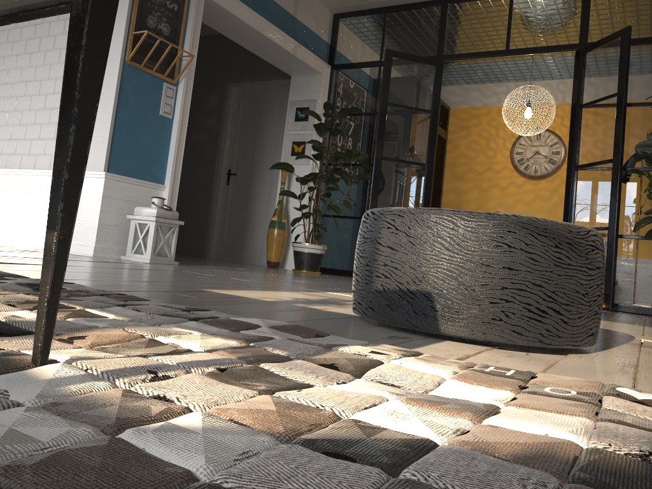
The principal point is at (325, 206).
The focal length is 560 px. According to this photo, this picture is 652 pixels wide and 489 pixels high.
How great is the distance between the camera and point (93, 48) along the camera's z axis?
25.3 inches

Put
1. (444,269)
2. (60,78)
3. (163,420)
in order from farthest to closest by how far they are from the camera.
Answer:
1. (60,78)
2. (444,269)
3. (163,420)

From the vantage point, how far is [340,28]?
6497 millimetres

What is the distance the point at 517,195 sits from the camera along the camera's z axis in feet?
25.8

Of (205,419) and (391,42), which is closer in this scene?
(205,419)

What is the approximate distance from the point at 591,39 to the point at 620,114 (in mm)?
981

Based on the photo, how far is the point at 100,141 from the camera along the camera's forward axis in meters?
3.99

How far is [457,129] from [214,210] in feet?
12.4

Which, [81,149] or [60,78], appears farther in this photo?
[60,78]

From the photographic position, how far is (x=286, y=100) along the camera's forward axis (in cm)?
701

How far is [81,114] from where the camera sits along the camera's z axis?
0.64m

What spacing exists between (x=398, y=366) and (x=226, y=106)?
270 inches

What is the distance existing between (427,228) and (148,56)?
3309 millimetres

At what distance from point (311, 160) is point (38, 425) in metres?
5.88

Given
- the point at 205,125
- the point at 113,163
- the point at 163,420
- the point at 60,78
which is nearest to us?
the point at 163,420

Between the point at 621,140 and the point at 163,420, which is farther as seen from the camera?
the point at 621,140

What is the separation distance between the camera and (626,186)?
4.83 meters

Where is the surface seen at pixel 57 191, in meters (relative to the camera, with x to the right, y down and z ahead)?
(-0.30, -0.02, 0.63)

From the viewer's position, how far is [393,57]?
18.6 feet

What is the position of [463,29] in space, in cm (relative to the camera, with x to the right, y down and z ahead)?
(140, -180, 575)

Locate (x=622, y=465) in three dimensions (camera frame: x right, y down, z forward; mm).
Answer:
(270, 236, 514)

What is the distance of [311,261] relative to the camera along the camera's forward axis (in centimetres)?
542

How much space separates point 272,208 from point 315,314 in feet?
17.0
